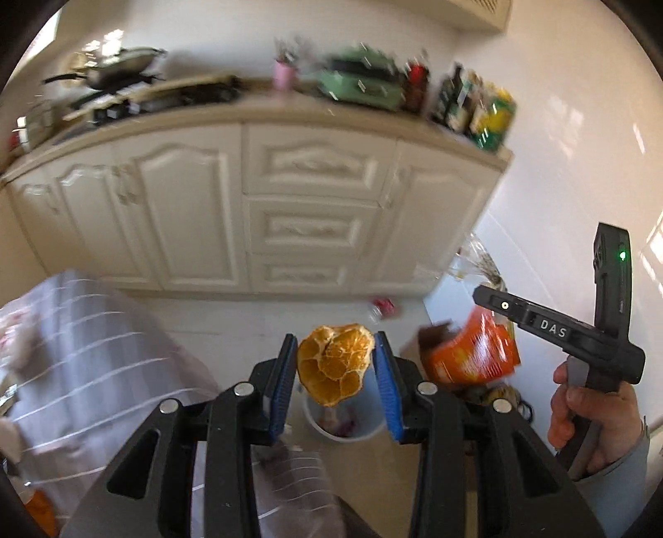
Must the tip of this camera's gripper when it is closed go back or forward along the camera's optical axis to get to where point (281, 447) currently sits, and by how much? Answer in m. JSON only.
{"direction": "forward", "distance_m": 0.181}

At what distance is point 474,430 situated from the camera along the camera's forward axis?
0.060m

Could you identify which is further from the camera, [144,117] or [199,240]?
[199,240]

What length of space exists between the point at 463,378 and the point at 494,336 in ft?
0.605

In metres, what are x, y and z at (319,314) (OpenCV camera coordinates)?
(-0.056, 0.163, 1.095)

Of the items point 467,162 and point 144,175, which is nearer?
point 144,175

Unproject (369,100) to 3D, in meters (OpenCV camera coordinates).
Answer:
(0.108, -0.514, 0.611)

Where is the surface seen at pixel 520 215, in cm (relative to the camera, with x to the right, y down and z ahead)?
(60.2, -19.6, 63.9)

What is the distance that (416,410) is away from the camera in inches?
2.79

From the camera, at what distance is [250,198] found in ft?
2.255

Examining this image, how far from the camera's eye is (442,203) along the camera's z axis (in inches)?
30.63

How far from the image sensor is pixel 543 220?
0.551 m

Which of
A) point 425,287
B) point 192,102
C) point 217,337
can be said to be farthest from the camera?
point 425,287

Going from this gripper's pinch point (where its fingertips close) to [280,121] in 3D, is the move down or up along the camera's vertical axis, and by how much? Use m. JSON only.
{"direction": "up", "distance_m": 0.414}

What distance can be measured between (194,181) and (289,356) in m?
0.701

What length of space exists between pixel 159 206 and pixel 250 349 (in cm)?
62.0

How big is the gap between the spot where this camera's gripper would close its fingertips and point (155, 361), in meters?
0.167

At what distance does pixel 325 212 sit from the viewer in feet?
2.500

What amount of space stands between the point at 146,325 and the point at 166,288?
2.803 ft

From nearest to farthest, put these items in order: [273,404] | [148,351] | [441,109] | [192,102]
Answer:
[273,404] < [148,351] < [192,102] < [441,109]

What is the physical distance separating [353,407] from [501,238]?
0.780 meters

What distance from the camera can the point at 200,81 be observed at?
0.496 metres

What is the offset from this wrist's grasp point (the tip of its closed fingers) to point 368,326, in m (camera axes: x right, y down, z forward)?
(0.155, 0.186, 0.968)

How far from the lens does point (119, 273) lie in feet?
2.663

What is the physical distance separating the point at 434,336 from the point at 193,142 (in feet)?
3.482

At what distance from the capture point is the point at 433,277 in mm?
1086

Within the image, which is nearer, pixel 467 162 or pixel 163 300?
pixel 467 162
